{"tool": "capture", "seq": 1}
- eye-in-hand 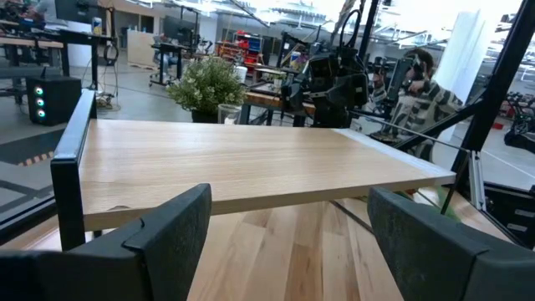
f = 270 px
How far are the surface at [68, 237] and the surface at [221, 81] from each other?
Close to 54.5 cm.
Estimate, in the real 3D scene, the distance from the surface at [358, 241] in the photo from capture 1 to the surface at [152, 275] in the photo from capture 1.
Just about 38.4 cm.
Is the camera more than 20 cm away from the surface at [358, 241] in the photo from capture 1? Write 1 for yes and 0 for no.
1
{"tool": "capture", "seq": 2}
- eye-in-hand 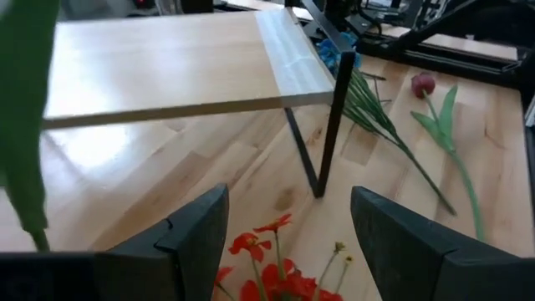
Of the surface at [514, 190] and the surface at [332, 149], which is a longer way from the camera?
That would be the surface at [514, 190].
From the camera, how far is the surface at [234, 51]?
Depth: 27.1 cm.
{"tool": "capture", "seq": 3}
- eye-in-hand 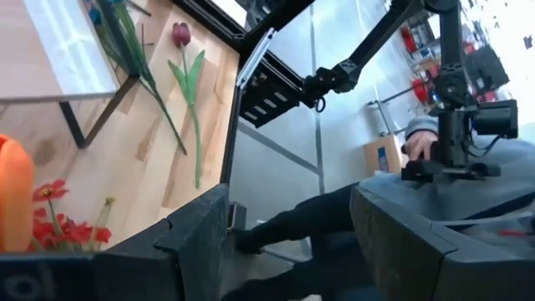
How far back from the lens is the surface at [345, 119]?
I'd estimate 322.3 cm.
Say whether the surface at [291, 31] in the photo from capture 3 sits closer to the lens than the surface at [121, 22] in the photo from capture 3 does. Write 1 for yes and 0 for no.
0
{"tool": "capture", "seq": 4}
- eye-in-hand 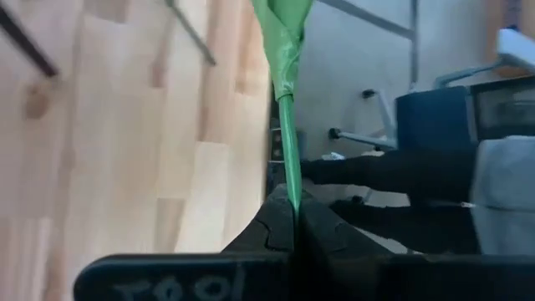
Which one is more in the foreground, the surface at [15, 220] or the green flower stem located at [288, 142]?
The green flower stem located at [288, 142], by the look of it.
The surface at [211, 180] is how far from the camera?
33.4 cm, roughly.
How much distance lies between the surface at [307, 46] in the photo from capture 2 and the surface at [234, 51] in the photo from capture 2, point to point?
Roughly 7.4 cm in a straight line.
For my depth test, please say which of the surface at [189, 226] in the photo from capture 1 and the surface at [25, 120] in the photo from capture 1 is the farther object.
It's the surface at [25, 120] in the photo from capture 1.
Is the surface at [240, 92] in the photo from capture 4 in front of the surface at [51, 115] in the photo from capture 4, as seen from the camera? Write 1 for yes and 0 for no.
0
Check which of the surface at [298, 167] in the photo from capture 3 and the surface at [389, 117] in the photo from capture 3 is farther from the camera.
The farther one is the surface at [389, 117] in the photo from capture 3.
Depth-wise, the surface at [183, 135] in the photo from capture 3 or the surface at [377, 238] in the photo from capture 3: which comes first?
The surface at [377, 238] in the photo from capture 3 is nearer.
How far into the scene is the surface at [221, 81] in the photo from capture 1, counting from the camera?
Looks like 65.0 cm.
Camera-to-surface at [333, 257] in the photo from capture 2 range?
Looks like 27.3 cm.
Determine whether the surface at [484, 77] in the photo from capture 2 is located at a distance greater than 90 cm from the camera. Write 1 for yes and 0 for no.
0
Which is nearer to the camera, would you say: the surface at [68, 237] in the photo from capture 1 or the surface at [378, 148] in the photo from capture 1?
Going with the surface at [68, 237] in the photo from capture 1.
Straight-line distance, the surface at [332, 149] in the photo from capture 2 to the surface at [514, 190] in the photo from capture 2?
About 25.2 cm, straight-line.
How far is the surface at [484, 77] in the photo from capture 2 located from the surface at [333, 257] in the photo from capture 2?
Best guess: 46.3 cm.
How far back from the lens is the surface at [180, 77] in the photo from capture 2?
It's roughly 23.7 cm from the lens.
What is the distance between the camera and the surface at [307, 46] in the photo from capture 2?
Roughly 27.5 cm.
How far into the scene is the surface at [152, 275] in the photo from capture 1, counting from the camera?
Its depth is about 6.3 cm.
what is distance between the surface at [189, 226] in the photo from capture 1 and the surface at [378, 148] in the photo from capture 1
About 39.7 cm, straight-line.
